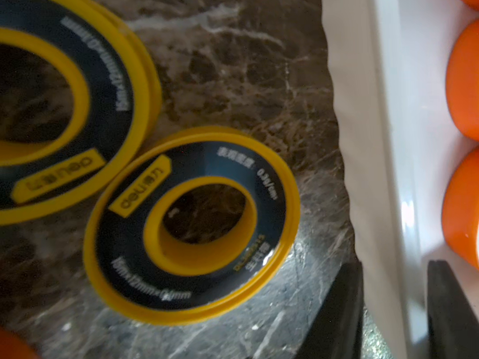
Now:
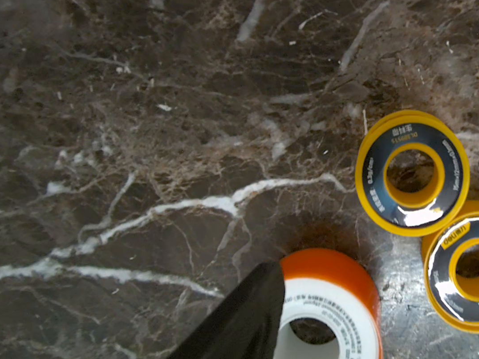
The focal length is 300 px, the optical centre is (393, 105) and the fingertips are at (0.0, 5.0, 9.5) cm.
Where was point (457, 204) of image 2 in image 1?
[133, 135]
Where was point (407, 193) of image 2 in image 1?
[35, 143]
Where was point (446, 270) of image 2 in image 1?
[140, 248]
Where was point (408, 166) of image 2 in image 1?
[25, 93]
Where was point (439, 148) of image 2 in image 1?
[58, 35]
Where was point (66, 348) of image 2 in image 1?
out of view
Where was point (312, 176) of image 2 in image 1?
out of view
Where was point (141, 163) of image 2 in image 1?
out of view
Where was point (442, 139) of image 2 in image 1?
[58, 15]
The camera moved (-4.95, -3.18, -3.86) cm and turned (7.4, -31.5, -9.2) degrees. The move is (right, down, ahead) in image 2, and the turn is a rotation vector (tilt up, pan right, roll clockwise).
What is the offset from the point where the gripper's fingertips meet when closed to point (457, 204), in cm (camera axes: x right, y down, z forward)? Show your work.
Match in image 1: (133, 135)
Lens distortion: small
Corrected for the turn = (133, 135) rotated by (-7.4, 31.5, 9.2) degrees = (338, 142)
Parallax in x = 338 − 457 = -119 px
Pixels from centre = 338 − 393 = -55 px
Depth = (focal length × move right − pixels from centre × move ahead) ÷ parallax = (300 × (-4.95) − (-55) × (-3.86)) ÷ (-119) = (-1485 − 212.3) ÷ (-119) = -1697.3 ÷ (-119) = 14.3 cm
Right of the camera ≈ 3.0 cm
Down from the camera ≈ 4.4 cm
From the fingertips = (right, down, depth) − fingertips = (3.0, 4.4, 14.3) − (0.0, 5.0, 9.5) = (3.0, -0.6, 4.8) cm
Between the fingers? no
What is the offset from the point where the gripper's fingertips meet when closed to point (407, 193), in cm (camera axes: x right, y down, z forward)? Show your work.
Match in image 1: (35, 143)
Lens distortion: small
Corrected for the turn = (35, 143) rotated by (-7.4, 31.5, 9.2) degrees = (287, 136)
Parallax in x = 287 − 407 = -120 px
Pixels from centre = 287 − 393 = -106 px
Depth = (focal length × move right − pixels from centre × move ahead) ÷ parallax = (300 × (-4.95) − (-106) × (-3.86)) ÷ (-120) = (-1485 − 409.16) ÷ (-120) = -1894.16 ÷ (-120) = 15.8 cm
Right of the camera ≈ 0.7 cm
Down from the camera ≈ 4.3 cm
From the fingertips = (right, down, depth) − fingertips = (0.7, 4.3, 15.8) − (0.0, 5.0, 9.5) = (0.7, -0.7, 6.3) cm
Between the fingers? no
